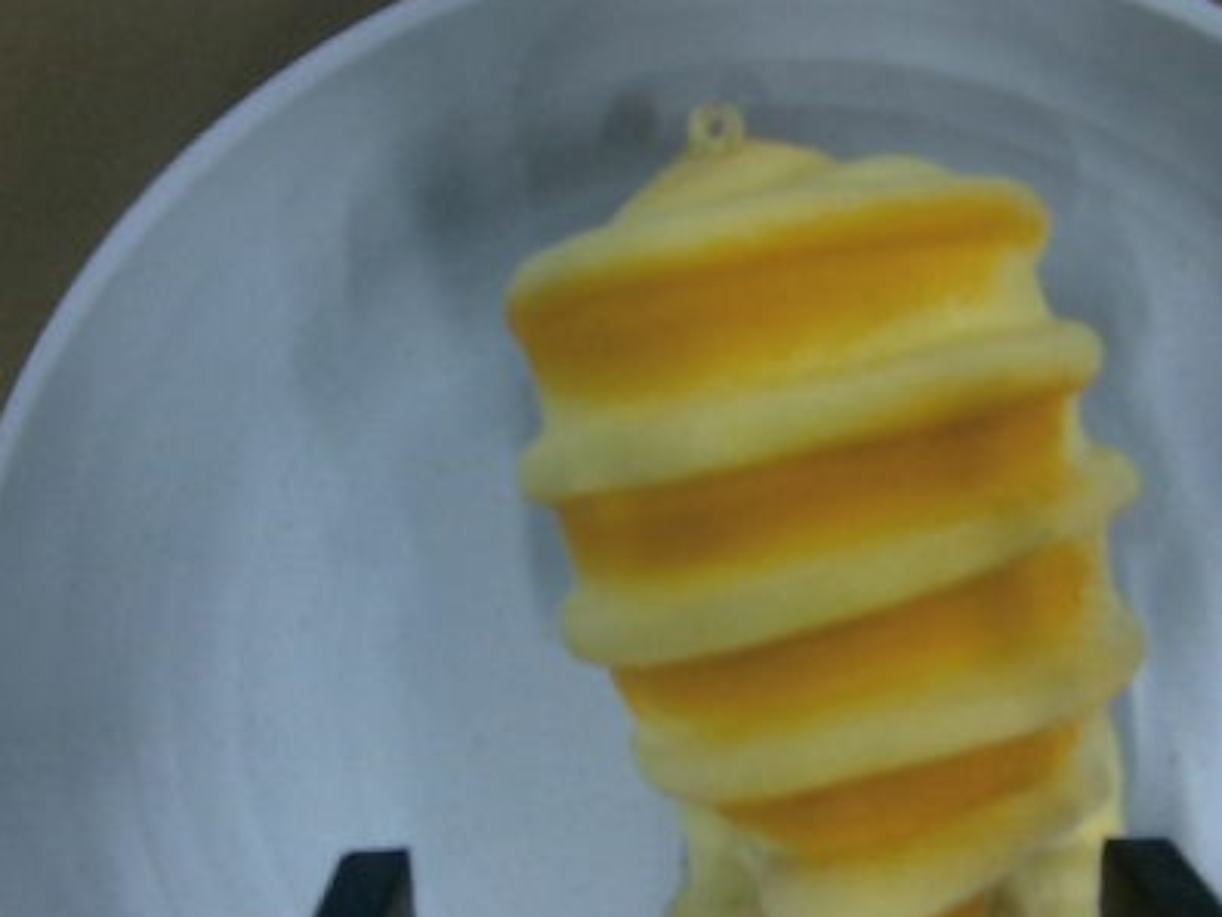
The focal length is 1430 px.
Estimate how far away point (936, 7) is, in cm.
15.6
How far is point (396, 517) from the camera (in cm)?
18.7
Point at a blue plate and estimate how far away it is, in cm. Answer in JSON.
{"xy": [239, 575], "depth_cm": 18.8}
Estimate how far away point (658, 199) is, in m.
0.153
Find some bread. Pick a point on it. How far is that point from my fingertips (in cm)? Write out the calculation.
Where the fingertips would meet: pixel (754, 912), depth: about 16.0 cm
Bread: pixel (840, 634), depth: about 13.9 cm
Forward = object depth - fingertip depth = 13.9 - 16.0 = -2.1 cm
Right of the fingertips: about 0.7 cm
Down from the fingertips: about -3.5 cm
Total distance = sqrt(forward^2 + right^2 + down^2) = sqrt((-2.1)^2 + 0.7^2 + (-3.5)^2) = 4.1 cm
